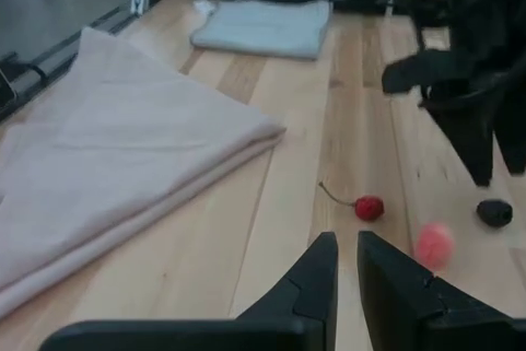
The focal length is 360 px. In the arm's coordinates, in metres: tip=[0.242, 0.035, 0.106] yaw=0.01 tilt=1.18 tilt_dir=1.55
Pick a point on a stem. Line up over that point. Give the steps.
Stem: at (323, 186)
Where the gripper would land: below the picture
Gap right in the picture: about 0.008 m
Gap up in the picture: about 0.154 m
Picture right, in the arm's axes = (cos(yaw), sin(yaw)) = (cos(0.01), sin(0.01)) = (1.000, 0.010)
Picture up, in the arm's axes = (-sin(yaw), cos(yaw)) = (-0.010, 1.000)
Move = gap right * picture right + gap up * picture up = 0.008 * (1.000, 0.010) + 0.154 * (-0.010, 1.000) = (0.006, 0.154) m
New position = tip + move = (0.242, 0.035) + (0.006, 0.154) = (0.248, 0.189) m
Distance to move = sqrt(0.006^2 + 0.154^2) = 0.154 m
Lined up already (within 0.02 m)? 0.154 >= 0.02, so no
